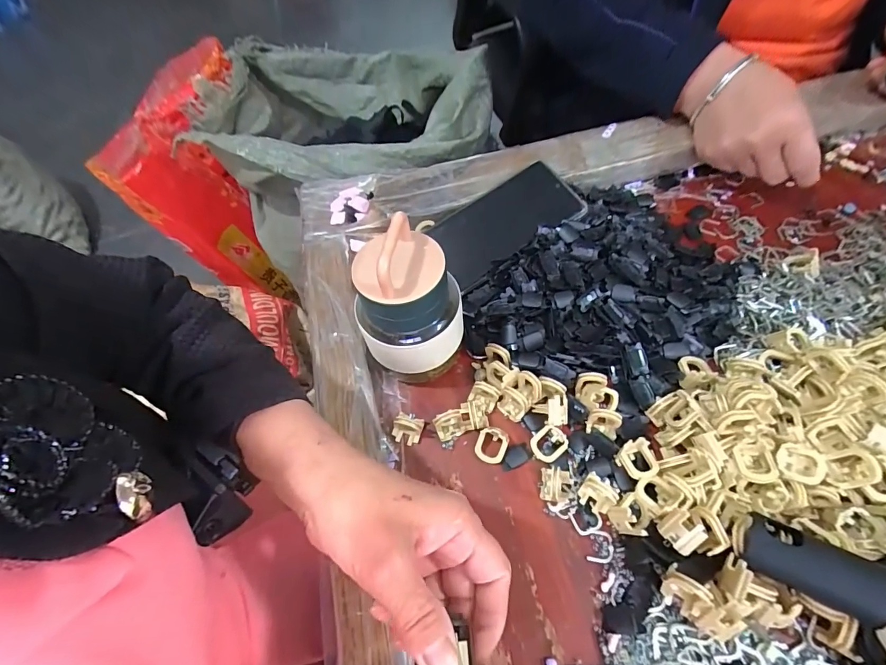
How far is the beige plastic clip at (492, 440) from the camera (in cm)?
30.0
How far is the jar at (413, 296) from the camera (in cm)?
28.6
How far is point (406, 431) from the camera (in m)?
0.299
